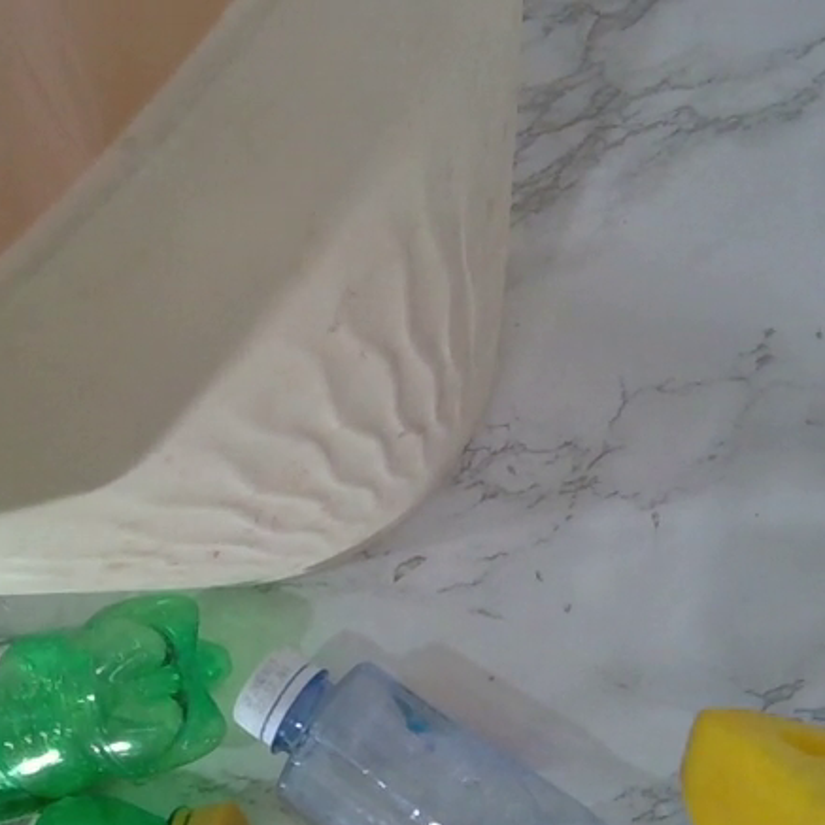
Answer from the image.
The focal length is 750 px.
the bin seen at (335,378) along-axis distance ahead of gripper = 5 cm.
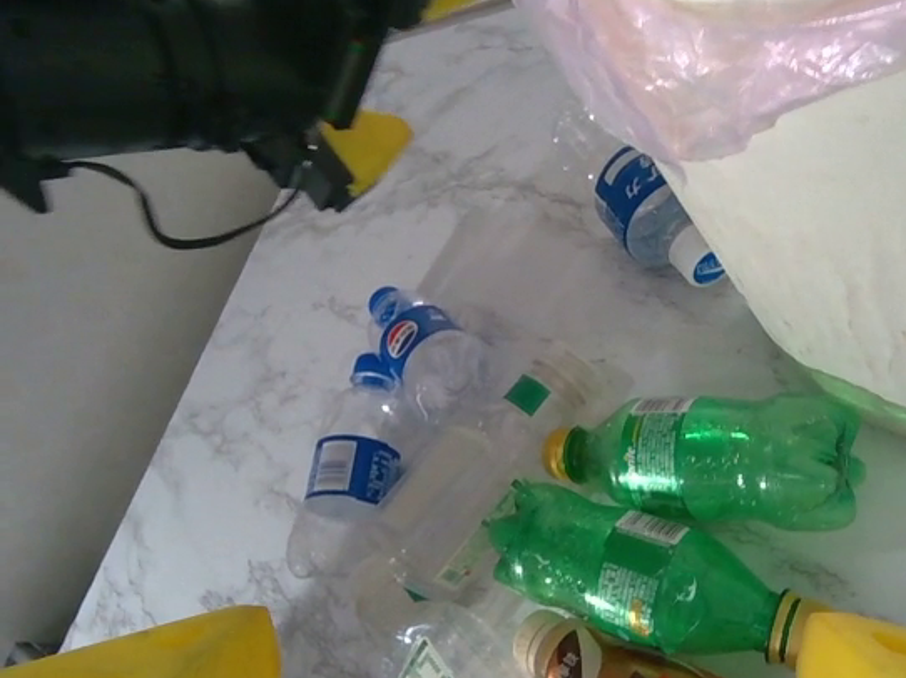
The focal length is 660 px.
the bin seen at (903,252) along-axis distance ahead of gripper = 9 cm.
